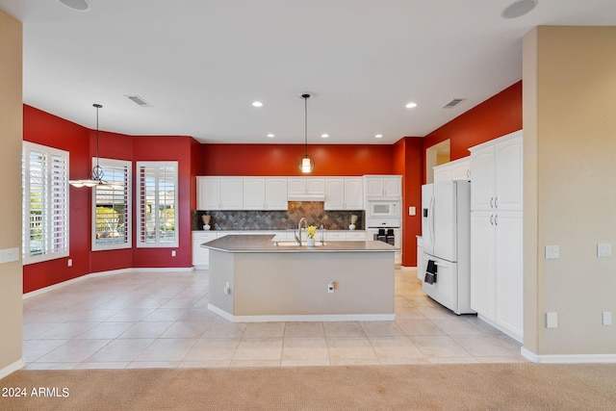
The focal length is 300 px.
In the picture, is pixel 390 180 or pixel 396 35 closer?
pixel 396 35

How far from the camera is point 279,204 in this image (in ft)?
23.6

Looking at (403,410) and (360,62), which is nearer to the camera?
(403,410)

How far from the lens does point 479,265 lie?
12.2 ft

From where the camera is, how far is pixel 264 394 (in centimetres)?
231

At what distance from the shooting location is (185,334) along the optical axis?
133 inches

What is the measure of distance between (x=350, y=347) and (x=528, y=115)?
2.79 metres

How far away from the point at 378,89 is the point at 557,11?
6.30 ft

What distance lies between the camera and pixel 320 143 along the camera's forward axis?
291 inches

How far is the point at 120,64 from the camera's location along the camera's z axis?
11.0ft

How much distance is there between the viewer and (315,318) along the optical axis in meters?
3.78

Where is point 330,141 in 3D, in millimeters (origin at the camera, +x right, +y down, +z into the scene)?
(541, -1519, 7227)

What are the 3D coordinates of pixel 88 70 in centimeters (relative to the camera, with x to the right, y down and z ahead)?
(-254, -155, 348)

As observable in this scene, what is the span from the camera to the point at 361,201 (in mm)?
7176

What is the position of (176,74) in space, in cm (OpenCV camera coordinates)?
(-156, -156, 359)

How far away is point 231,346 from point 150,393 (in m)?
0.88

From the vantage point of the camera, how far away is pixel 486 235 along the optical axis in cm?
357

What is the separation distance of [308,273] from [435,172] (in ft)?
10.6

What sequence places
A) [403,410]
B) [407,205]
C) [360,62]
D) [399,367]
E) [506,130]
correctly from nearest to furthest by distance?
1. [403,410]
2. [399,367]
3. [360,62]
4. [506,130]
5. [407,205]

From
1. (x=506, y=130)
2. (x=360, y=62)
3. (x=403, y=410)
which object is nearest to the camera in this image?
(x=403, y=410)

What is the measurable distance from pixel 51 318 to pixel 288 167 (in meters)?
5.10

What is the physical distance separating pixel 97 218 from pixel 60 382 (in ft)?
14.5

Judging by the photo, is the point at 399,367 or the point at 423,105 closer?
the point at 399,367
